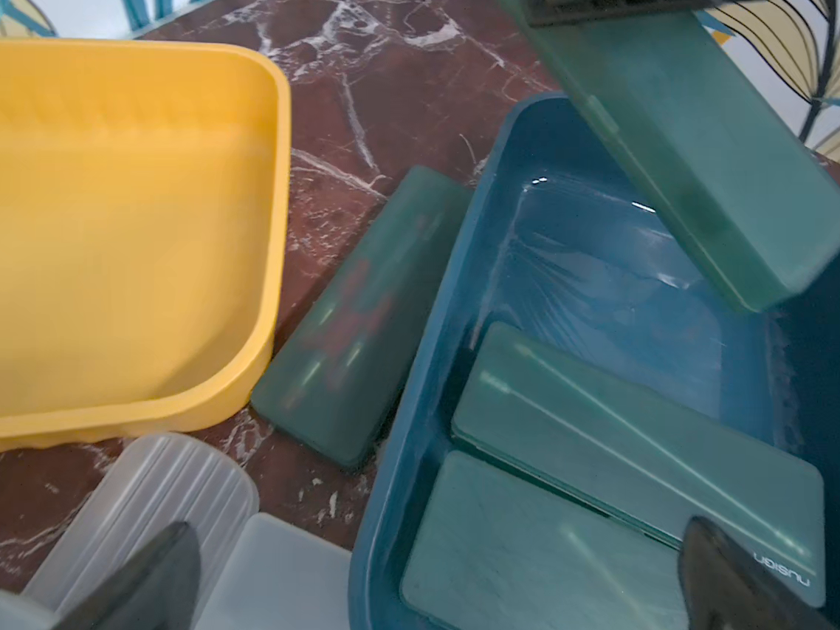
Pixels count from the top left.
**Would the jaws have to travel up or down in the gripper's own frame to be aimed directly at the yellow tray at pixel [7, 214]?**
down

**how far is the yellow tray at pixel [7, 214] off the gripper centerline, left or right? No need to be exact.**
0.29 m left

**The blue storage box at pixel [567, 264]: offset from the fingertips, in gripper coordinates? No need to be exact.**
0.10 m right, 0.08 m down and 0.26 m forward

